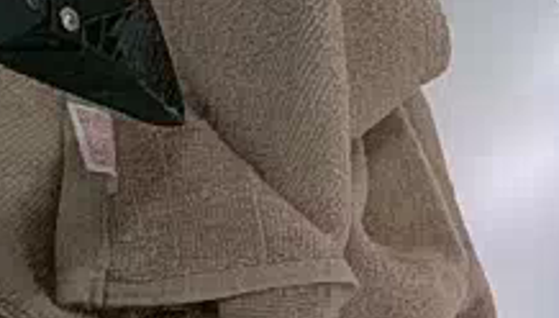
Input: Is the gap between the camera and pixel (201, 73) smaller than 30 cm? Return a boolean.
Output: true
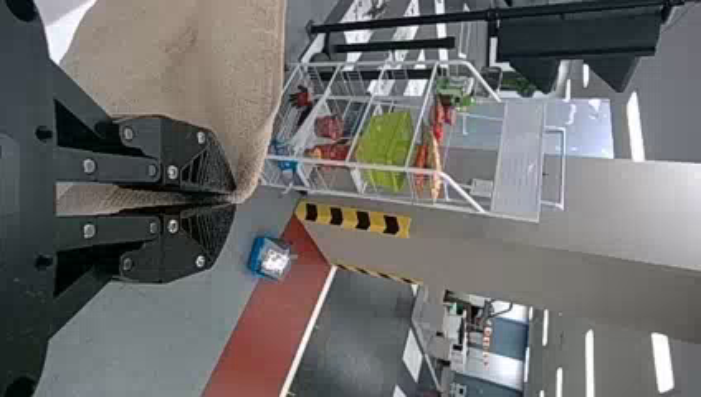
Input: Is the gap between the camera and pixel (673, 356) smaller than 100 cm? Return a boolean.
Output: false
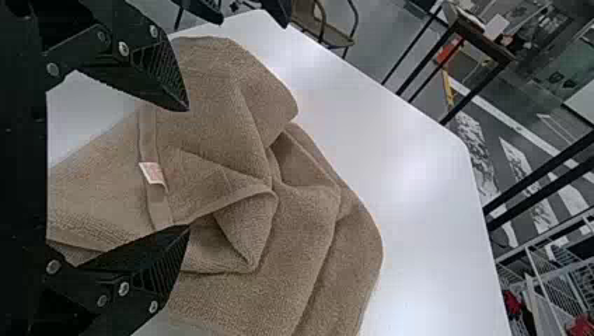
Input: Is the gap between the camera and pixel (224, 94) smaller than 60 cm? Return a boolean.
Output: true
